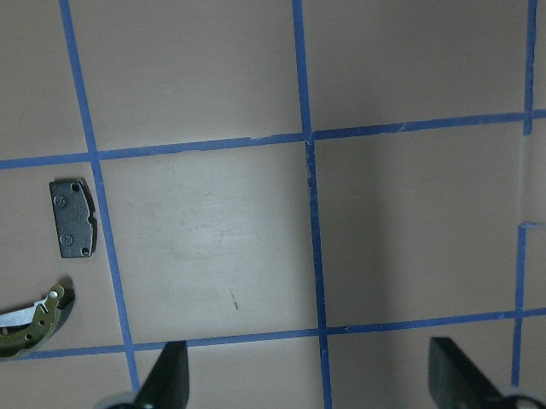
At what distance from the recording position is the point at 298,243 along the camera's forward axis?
0.464 m

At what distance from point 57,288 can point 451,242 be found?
1.521 feet

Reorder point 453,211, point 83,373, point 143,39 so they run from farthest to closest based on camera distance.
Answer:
1. point 83,373
2. point 453,211
3. point 143,39

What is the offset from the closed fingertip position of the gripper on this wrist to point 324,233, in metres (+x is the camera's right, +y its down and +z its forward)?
(0.044, -0.023, 0.301)

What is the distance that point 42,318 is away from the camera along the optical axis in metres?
0.458

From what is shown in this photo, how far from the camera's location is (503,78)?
42.6 centimetres

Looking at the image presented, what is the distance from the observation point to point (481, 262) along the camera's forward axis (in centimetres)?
47.0

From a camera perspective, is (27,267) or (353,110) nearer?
(353,110)

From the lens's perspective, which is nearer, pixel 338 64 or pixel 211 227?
pixel 338 64

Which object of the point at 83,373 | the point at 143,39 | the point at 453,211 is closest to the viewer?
the point at 143,39

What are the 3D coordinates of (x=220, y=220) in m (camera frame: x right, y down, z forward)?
(-0.065, 0.019, 0.457)

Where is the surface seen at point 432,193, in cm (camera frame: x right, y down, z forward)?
(17.9, -1.1, 45.2)

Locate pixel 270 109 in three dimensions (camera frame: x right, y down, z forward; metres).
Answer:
(-0.006, -0.103, 0.432)

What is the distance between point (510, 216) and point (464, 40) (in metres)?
0.205

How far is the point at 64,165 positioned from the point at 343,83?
323 mm

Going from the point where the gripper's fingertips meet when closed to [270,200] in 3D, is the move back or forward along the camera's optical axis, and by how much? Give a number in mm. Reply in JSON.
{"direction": "forward", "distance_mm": 292}

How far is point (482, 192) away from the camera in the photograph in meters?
0.452

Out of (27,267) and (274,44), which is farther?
(27,267)

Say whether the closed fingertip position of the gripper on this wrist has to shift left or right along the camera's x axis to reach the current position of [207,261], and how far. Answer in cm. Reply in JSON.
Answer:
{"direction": "left", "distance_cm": 9.4}

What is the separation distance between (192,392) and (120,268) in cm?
18.5

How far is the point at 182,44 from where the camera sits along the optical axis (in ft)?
1.368

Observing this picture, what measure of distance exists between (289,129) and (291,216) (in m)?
0.098

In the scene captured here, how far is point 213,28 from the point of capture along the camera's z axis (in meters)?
0.414

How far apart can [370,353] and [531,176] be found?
28.2 centimetres

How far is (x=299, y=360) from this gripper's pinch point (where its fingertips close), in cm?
36.3

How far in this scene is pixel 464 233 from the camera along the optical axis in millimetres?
462

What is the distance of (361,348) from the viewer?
492 millimetres
